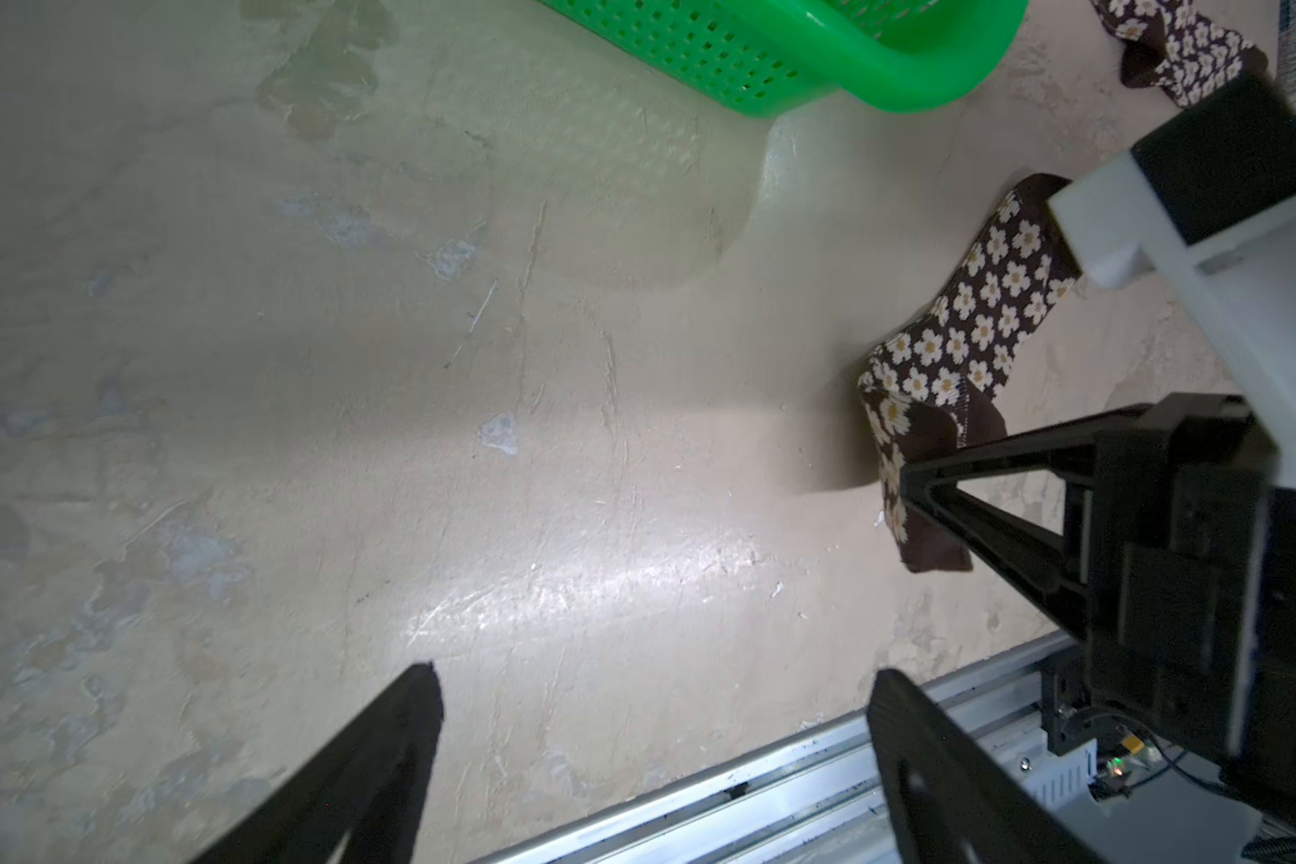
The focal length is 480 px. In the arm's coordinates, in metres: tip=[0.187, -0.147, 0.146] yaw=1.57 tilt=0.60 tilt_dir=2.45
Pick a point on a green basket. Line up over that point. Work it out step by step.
Green basket: at (760, 55)
Going straight down, the gripper lands at: (551, 535)
Offset right in the picture ≈ 0.068 m
Offset up in the picture ≈ 0.177 m
Picture right, in the arm's axes = (cos(yaw), sin(yaw)) = (cos(1.57), sin(1.57)) = (0.001, 1.000)
Picture up, in the arm's axes = (-sin(yaw), cos(yaw)) = (-1.000, 0.001)
Move = offset right × picture right + offset up × picture up = 0.068 × (0.001, 1.000) + 0.177 × (-1.000, 0.001) = (-0.177, 0.068) m
Target = tip + move = (0.187, -0.147) + (-0.177, 0.068) = (0.010, -0.079) m
Length of the move = √((-0.177)² + 0.068²) = 0.190 m
Lined up before moving (within 0.02 m)? 0.190 ≥ 0.02, so no
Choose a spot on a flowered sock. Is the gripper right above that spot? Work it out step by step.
Flowered sock: at (938, 370)
Going straight down, the gripper lands at: (551, 535)
Offset right in the picture ≈ 0.236 m
Offset up in the picture ≈ 0.075 m
Picture right, in the arm's axes = (cos(yaw), sin(yaw)) = (cos(1.57), sin(1.57)) = (0.001, 1.000)
Picture up, in the arm's axes = (-sin(yaw), cos(yaw)) = (-1.000, 0.001)
Move = offset right × picture right + offset up × picture up = 0.236 × (0.001, 1.000) + 0.075 × (-1.000, 0.001) = (-0.075, 0.236) m
Target = tip + move = (0.187, -0.147) + (-0.075, 0.236) = (0.112, 0.089) m
Length of the move = √((-0.075)² + 0.236²) = 0.248 m
Lined up (within 0.02 m)? 0.248 ≥ 0.02, so no
